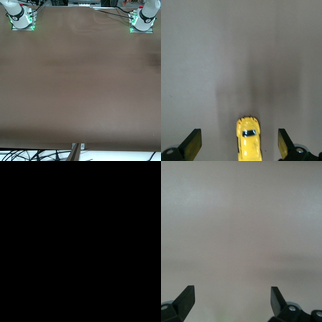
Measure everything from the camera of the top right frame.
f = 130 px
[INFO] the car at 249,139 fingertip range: 2.8 in
